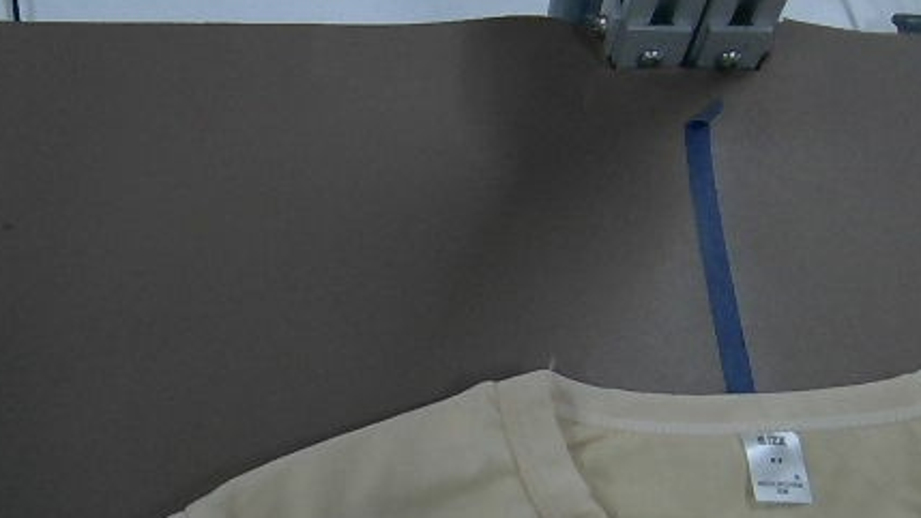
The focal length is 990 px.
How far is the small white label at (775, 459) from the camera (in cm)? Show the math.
True span ≈ 2.5 cm
Edge pixels: (770, 431), (784, 503)
Span in the image = √((784 - 770)² + (503 - 431)²) = 73 px
Distance from the camera = focal length × true span / span in the image = 990 × 2.5 / 73 = 33.9 cm
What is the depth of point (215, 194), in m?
0.402
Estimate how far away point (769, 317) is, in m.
0.368
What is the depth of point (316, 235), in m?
0.391
